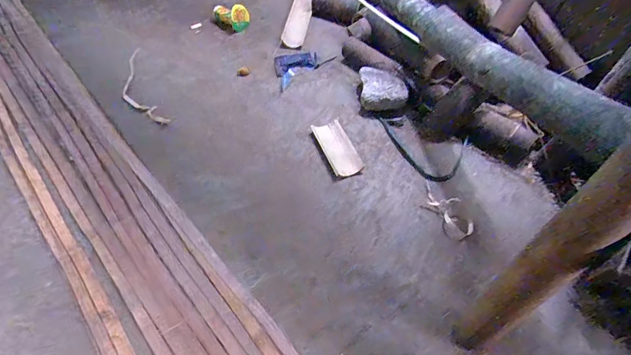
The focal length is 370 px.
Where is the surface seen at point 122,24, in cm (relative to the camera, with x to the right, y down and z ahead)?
(-58.4, -46.4, 113.9)

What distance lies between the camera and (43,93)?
3.111 ft

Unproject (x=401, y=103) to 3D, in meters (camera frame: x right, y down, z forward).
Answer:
(0.202, -0.174, 0.875)

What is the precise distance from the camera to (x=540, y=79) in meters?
0.583

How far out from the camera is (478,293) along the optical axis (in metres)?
0.647

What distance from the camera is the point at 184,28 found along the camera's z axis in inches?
44.45

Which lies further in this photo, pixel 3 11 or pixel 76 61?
pixel 3 11

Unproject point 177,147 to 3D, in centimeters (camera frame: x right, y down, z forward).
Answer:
(-31.6, -6.9, 85.7)

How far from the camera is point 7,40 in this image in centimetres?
106.5

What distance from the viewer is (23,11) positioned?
1.147 m

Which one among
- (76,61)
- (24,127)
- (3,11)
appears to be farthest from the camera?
(3,11)

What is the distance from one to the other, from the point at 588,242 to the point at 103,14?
137.6cm

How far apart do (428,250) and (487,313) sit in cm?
14.1

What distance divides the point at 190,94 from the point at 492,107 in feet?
2.433

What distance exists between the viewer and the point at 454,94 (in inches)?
34.08

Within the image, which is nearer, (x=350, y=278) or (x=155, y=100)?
(x=350, y=278)

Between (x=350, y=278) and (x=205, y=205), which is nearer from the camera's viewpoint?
(x=350, y=278)

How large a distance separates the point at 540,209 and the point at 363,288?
1.311ft

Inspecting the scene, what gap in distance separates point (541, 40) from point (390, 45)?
0.359 meters

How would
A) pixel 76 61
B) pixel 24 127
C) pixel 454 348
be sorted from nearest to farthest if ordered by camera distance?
pixel 454 348 → pixel 24 127 → pixel 76 61

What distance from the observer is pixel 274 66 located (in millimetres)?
1036

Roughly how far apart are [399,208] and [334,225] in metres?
0.141

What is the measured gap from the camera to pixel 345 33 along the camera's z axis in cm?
113.3
